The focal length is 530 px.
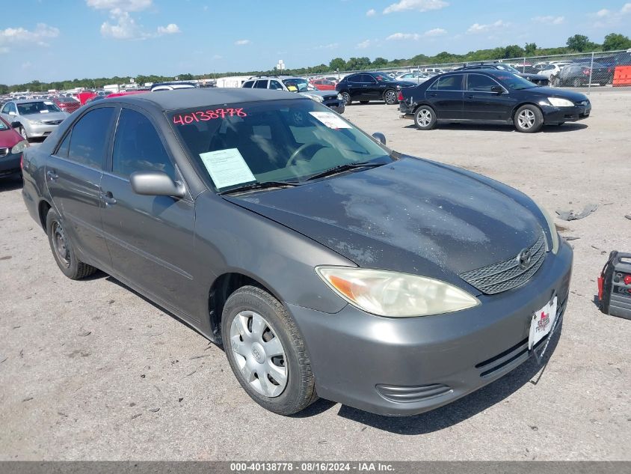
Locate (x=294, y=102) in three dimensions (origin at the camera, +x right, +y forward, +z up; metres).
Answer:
(-0.17, 4.12, 1.05)

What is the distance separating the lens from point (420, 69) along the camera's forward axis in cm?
3862

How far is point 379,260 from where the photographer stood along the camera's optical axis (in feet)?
8.09

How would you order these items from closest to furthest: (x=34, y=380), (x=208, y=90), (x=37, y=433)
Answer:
1. (x=37, y=433)
2. (x=34, y=380)
3. (x=208, y=90)

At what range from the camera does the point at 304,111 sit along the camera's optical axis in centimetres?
410

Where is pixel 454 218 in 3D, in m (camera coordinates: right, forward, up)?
(0.77, 2.92, 0.10)

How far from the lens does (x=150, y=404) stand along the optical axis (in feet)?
10.0

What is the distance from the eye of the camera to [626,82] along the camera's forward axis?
25.2m

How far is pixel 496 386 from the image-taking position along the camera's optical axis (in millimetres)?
3015

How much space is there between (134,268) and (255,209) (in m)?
1.35

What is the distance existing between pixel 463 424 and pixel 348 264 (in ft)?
3.56

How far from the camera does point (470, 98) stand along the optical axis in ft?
44.5

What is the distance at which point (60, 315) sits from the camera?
431cm

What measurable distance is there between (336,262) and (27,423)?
2.02 m

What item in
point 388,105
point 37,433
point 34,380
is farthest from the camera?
point 388,105

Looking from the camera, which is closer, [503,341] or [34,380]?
[503,341]

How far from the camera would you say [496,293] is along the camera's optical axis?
2.52 m

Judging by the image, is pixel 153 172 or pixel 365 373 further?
pixel 153 172

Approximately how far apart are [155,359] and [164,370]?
0.59 feet

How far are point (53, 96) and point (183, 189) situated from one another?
3190cm

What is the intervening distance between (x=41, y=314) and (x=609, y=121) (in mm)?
14107

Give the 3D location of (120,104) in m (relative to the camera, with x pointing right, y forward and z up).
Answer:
(-1.48, 4.00, 1.01)

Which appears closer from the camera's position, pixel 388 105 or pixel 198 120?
pixel 198 120
